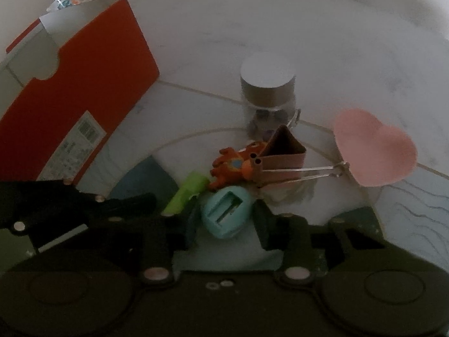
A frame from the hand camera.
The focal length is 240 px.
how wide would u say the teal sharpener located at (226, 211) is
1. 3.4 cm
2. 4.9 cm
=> 1
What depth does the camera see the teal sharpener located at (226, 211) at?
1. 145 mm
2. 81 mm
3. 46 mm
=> 1
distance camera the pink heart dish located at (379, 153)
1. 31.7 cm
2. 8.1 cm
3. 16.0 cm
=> 3
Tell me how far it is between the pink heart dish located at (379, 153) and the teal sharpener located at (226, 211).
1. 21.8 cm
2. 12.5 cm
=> 2
